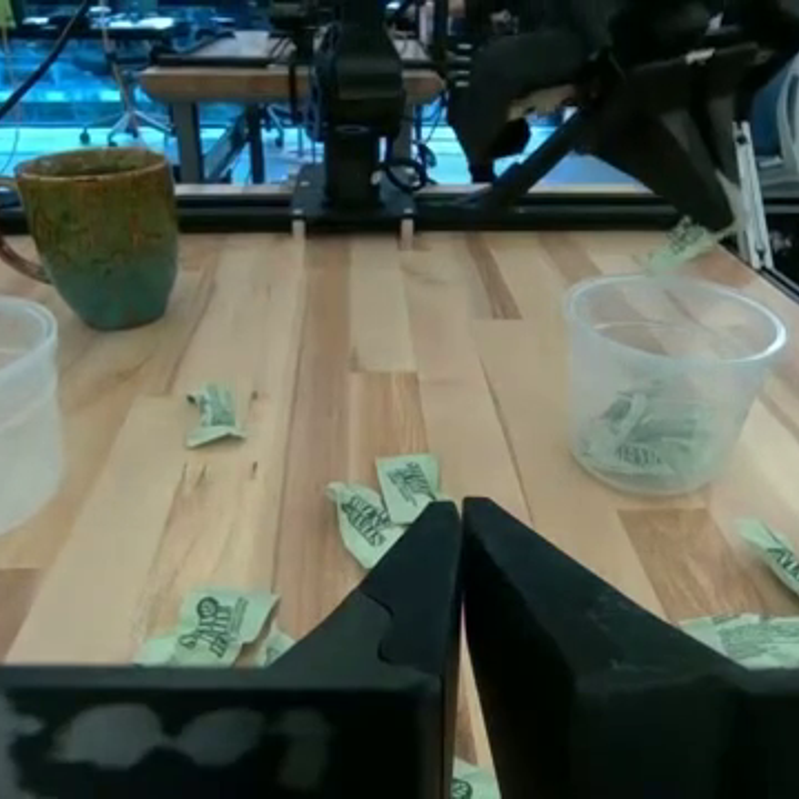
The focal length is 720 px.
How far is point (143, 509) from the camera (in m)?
0.36
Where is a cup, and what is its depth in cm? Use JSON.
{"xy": [96, 191], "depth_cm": 46.9}
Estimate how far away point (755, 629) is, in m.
0.30
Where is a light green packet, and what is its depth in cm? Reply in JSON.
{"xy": [214, 400], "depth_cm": 45.1}
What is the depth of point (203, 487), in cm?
37.9
